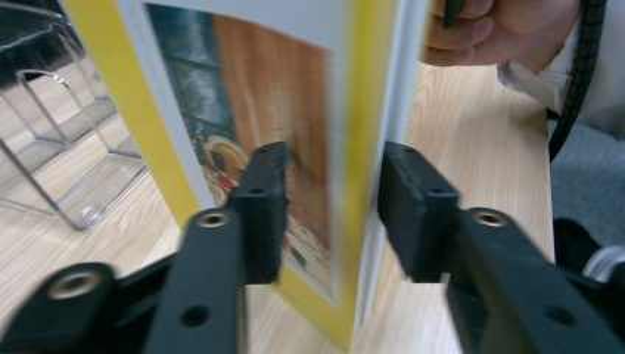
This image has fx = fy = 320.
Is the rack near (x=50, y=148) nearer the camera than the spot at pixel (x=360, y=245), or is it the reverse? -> The spot at pixel (x=360, y=245).
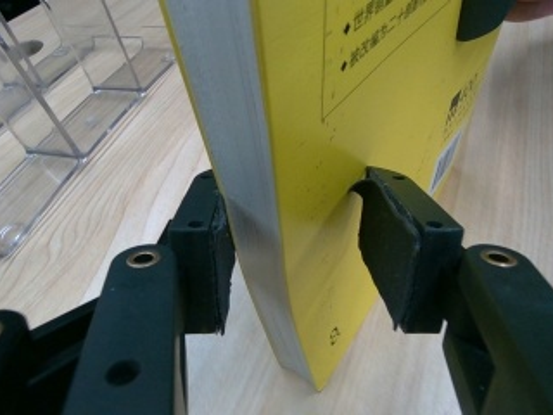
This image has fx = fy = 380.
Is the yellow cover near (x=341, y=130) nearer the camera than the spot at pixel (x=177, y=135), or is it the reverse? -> The yellow cover near (x=341, y=130).
